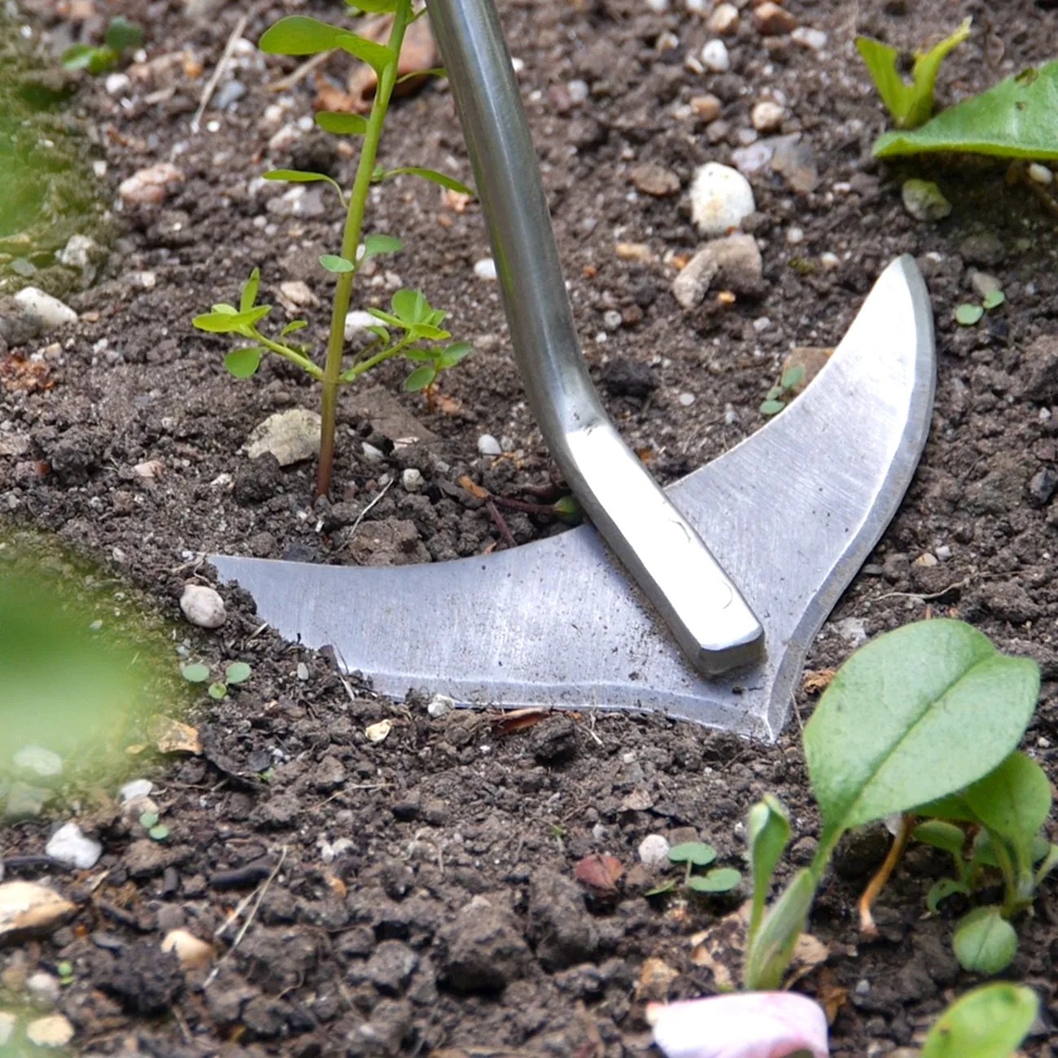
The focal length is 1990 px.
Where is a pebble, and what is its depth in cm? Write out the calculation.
Location: (286, 436)
Edges: (243, 447), (318, 429)
Size in pixels = √((318 - 243)² + (447 - 429)²) = 77 px
Actual size ≈ 1.9 cm
Depth = focal length × actual size / size in pixels = 1990 × 1.9 / 77 = 49.1 cm
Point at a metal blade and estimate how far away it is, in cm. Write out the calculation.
Location: (592, 606)
Edges: (353, 670), (924, 437)
Size in pixels = √((924 - 353)² + (670 - 437)²) = 617 px
Actual size ≈ 14.1 cm
Depth = focal length × actual size / size in pixels = 1990 × 14.1 / 617 = 45.5 cm
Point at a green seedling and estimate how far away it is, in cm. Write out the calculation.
Location: (898, 762)
Edges: (745, 979), (995, 652)
Size in pixels = √((995 - 745)² + (979 - 652)²) = 412 px
Actual size ≈ 7.8 cm
Depth = focal length × actual size / size in pixels = 1990 × 7.8 / 412 = 37.7 cm
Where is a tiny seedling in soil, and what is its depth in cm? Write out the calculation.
Location: (698, 880)
Edges: (648, 889), (741, 875)
Size in pixels = √((741 - 648)² + (889 - 875)²) = 94 px
Actual size ≈ 1.9 cm
Depth = focal length × actual size / size in pixels = 1990 × 1.9 / 94 = 40.2 cm
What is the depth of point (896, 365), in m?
0.492
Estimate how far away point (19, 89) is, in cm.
58.4
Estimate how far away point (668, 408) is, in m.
0.514
